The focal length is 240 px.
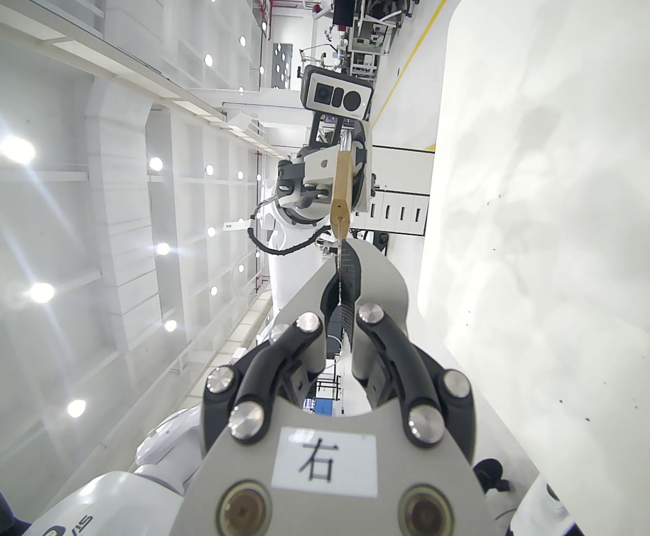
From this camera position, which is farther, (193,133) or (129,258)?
(193,133)

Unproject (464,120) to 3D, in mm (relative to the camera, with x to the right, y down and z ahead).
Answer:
(218, -211, 368)

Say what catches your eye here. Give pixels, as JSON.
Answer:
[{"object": "thin metal key", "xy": [340, 252]}]

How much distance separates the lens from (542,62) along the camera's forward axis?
0.704 feet

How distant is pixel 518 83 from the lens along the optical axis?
0.251 m

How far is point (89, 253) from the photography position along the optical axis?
2.909m

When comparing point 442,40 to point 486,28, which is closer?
point 486,28

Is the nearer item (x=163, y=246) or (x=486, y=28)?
(x=486, y=28)

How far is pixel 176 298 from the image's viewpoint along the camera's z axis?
13.793 ft

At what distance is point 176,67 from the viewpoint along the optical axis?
140.96 inches

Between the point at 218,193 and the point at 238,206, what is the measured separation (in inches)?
31.26

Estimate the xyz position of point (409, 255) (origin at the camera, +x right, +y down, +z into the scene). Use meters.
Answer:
(0.874, -0.010, 2.524)

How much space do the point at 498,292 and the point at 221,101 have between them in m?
5.393

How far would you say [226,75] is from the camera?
4686 millimetres

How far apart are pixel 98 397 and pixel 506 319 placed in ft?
15.418

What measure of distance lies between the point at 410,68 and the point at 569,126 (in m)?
3.601

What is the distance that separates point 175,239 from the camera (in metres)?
4.057

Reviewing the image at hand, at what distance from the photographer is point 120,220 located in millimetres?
3152
